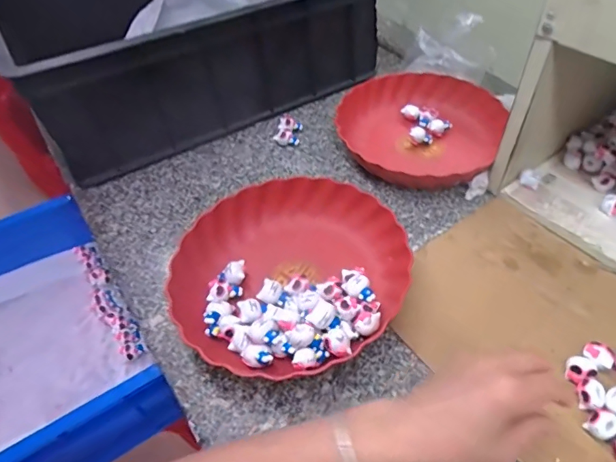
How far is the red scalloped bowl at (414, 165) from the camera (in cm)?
64.7
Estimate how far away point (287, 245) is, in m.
0.452
